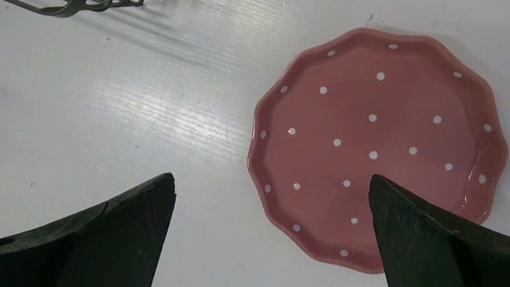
### Which side, left or right, should the arm veer to avoid clipping the pink plate @ (372, 102)?
Left

### Turn this picture through a full turn: is the pink plate @ (372, 102) then on the right or left of it?
Right

